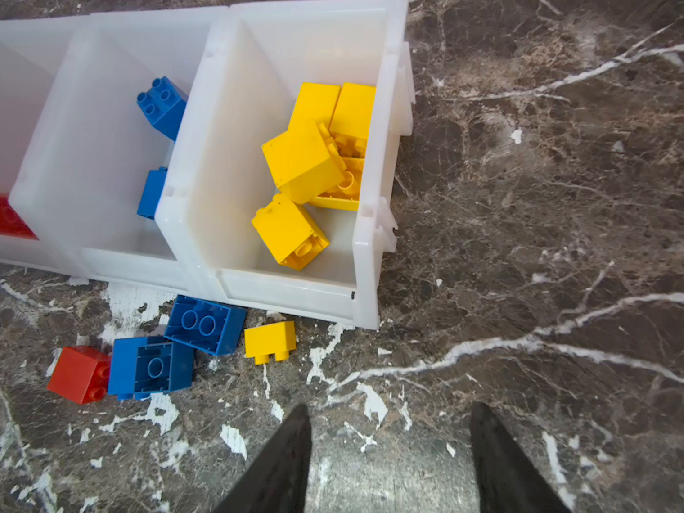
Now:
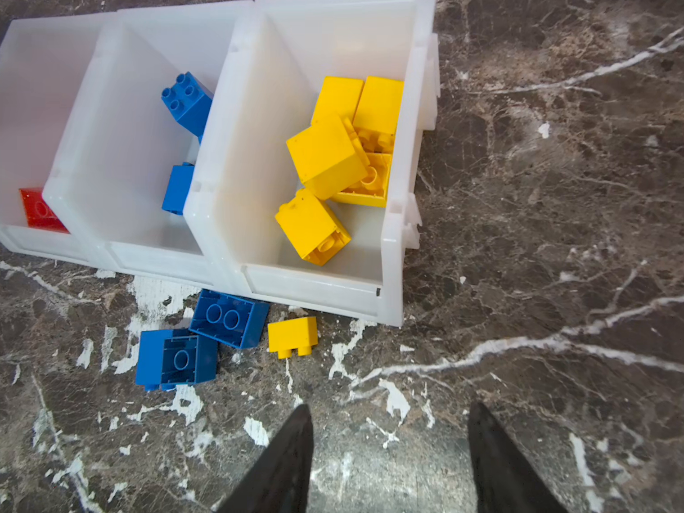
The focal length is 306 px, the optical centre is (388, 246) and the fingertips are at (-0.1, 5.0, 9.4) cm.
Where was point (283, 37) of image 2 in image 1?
[259, 43]
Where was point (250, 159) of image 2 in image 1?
[225, 164]
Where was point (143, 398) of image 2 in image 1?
[116, 408]
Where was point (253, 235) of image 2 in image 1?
[229, 240]
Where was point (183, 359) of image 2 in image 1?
[158, 367]
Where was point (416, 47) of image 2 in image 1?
[388, 54]
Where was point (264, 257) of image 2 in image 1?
[241, 262]
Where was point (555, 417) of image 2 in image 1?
[529, 416]
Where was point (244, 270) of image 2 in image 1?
[219, 275]
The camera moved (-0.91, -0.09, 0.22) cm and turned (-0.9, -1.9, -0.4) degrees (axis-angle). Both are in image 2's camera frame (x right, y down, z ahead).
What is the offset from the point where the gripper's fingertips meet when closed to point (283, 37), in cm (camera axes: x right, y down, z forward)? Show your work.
In image 1: (259, 43)
Lens distortion: small
With the camera's turn undone = (259, 43) rotated by (0.9, 1.9, 0.4) degrees = (271, 38)
Shift in x = 271 - 283 = -12 px
Pixels from centre = 271 - 388 = -117 px
Depth = (focal length * move right - pixels from centre * move ahead) / shift = (306 * (-0.91) - (-117) * 0.22) / (-12) = (-278.46 - (-25.74)) / (-12) = -252.72 / (-12) = 21.1 cm
Right of the camera ~ -7.3 cm
Down from the camera ~ -13.7 cm
Offset = (right, down, depth) - fingertips = (-7.3, -13.7, 21.1) - (-0.1, 5.0, 9.4) = (-7.2, -18.7, 11.7) cm
If I closed now, would that point be between the fingertips? no
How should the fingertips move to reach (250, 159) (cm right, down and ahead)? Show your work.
In image 1: (225, 164)
Lens distortion: small
With the camera's turn undone = (225, 164) rotated by (0.9, 1.9, 0.4) degrees = (238, 159)
Shift in x = 238 - 250 = -12 px
Pixels from centre = 238 - 388 = -150 px
Depth = (focal length * move right - pixels from centre * move ahead) / shift = (306 * (-0.91) - (-150) * 0.22) / (-12) = (-278.46 - (-33)) / (-12) = -245.46 / (-12) = 20.5 cm
Right of the camera ~ -9.3 cm
Down from the camera ~ -5.4 cm
Offset = (right, down, depth) - fingertips = (-9.3, -5.4, 20.5) - (-0.1, 5.0, 9.4) = (-9.2, -10.4, 11.1) cm
If I closed now, would that point be between the fingertips? no
